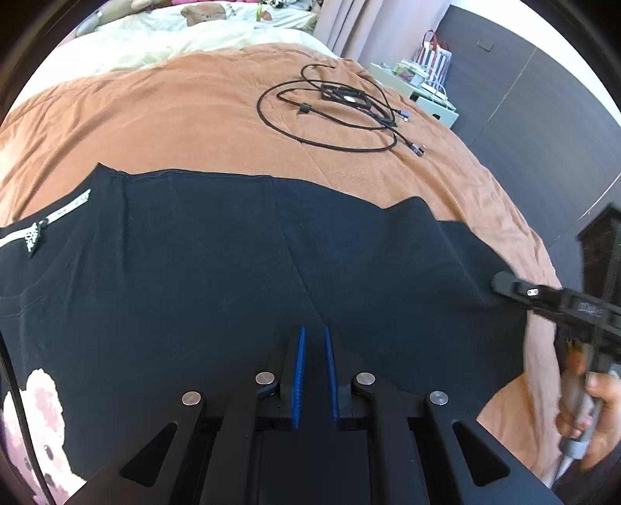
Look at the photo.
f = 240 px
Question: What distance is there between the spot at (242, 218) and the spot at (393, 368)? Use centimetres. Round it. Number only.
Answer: 14

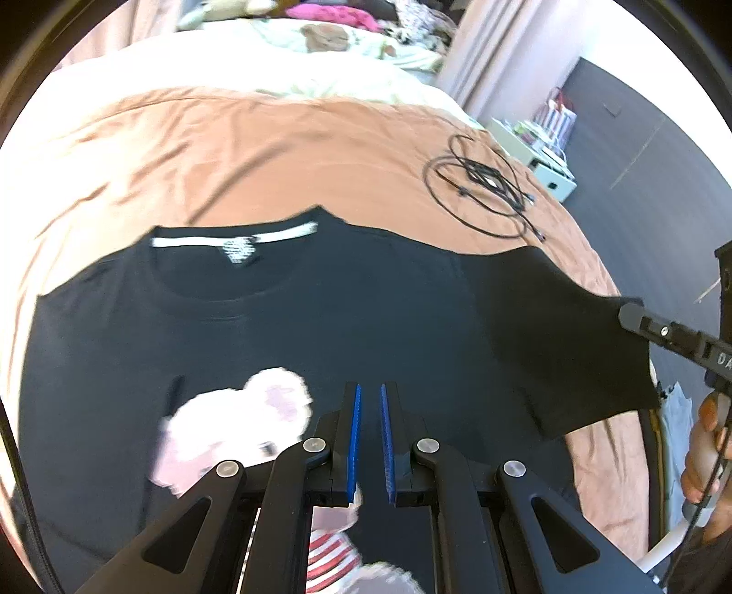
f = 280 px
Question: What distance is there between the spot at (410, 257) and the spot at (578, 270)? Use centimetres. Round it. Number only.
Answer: 38

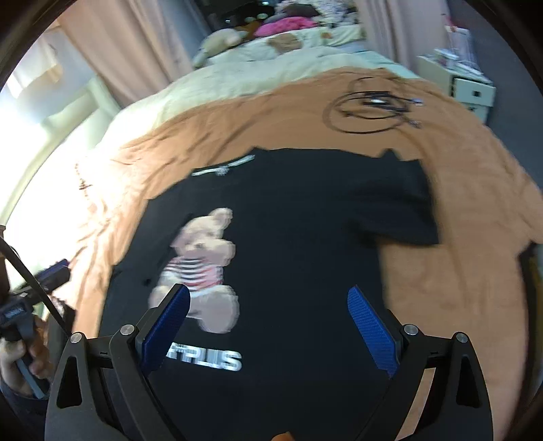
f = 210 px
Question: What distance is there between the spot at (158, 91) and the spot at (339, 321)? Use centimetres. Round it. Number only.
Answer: 166

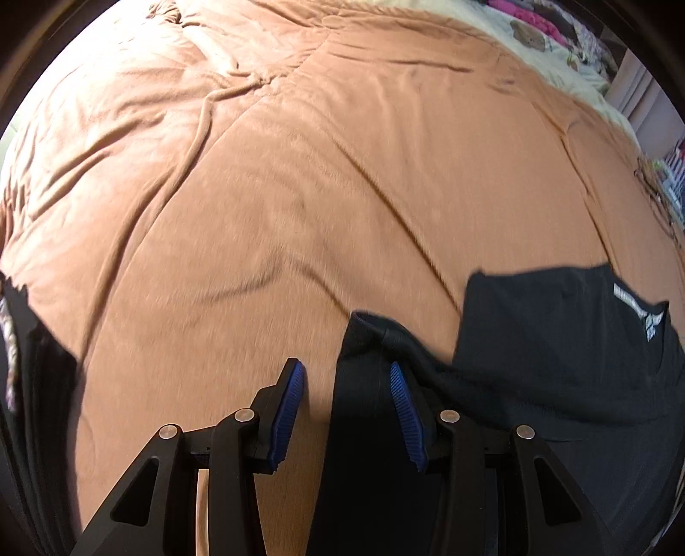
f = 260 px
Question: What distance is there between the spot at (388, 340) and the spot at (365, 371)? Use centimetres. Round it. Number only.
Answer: 2

